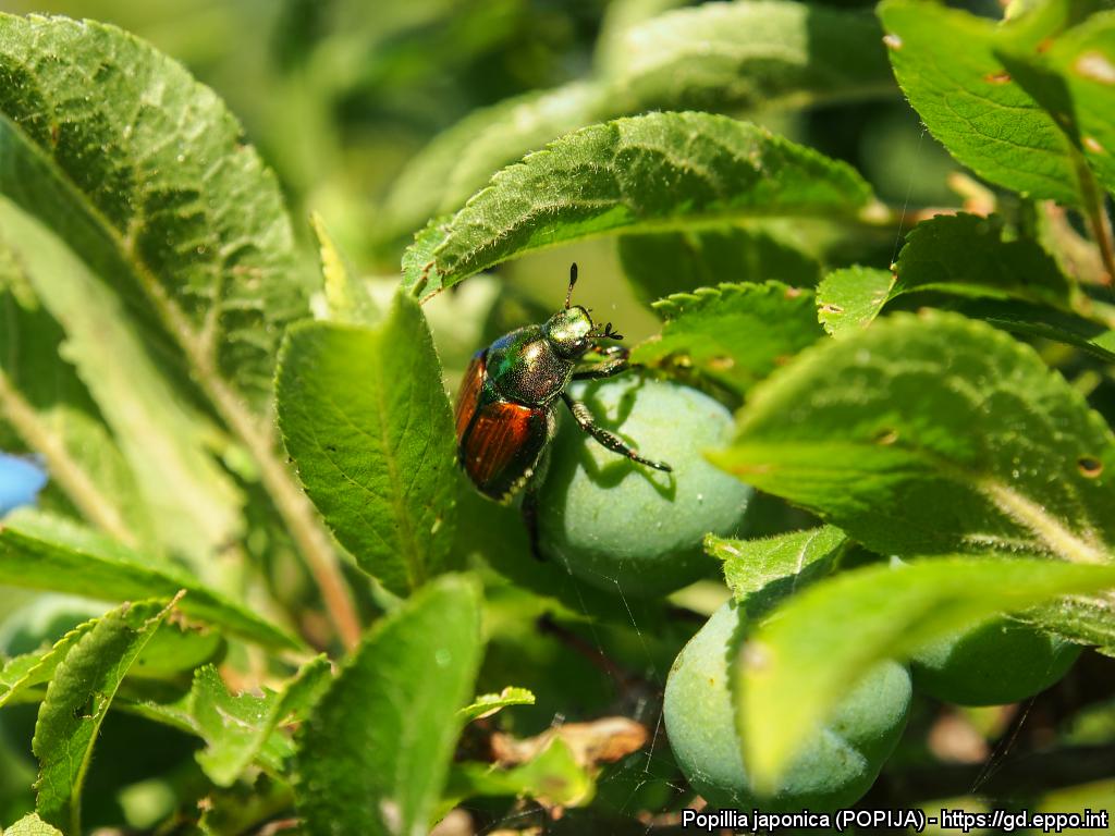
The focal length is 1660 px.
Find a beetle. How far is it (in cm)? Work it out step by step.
Pixel: (530, 400)
Edge pixels: (473, 481), (591, 317)
Span in pixels = sqrt((591 - 473)**2 + (481 - 317)**2) = 202 px
Real span ~ 1.2 cm
Distance = focal length * real span / span in pixels = 1660 * 1.2 / 202 = 9.9 cm
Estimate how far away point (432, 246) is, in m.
0.082
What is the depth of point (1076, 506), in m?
0.072
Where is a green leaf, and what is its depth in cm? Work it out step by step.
Pixel: (635, 189)
Edge pixels: (420, 233), (852, 170)
Span in pixels = sqrt((852 - 420)**2 + (233 - 170)**2) = 437 px
Real span ~ 2.2 cm
Distance = focal length * real span / span in pixels = 1660 * 2.2 / 437 = 8.4 cm
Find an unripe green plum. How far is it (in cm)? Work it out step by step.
Pixel: (820, 758)
Edge pixels: (663, 704), (889, 753)
Span in pixels = sqrt((889 - 663)**2 + (753 - 704)**2) = 231 px
Real span ~ 1.1 cm
Distance = focal length * real span / span in pixels = 1660 * 1.1 / 231 = 7.9 cm
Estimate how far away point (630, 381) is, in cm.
9.3
